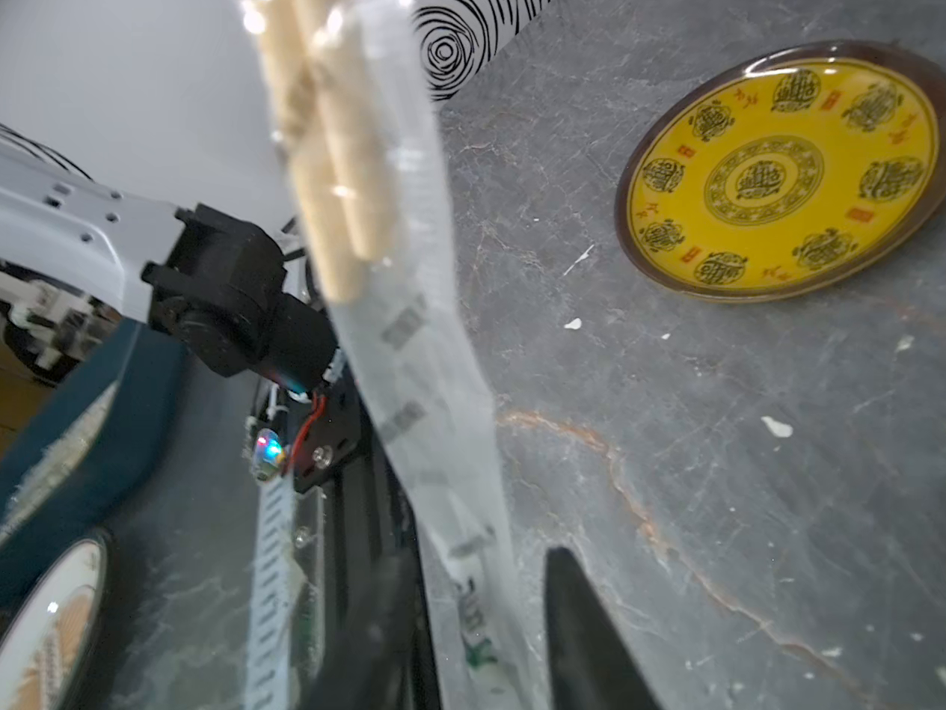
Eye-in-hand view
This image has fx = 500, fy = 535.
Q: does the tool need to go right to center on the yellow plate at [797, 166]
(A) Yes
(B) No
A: (A)
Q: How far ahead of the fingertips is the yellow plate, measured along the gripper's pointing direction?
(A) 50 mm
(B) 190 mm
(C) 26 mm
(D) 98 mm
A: (B)
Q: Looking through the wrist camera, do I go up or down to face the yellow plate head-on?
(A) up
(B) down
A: (A)
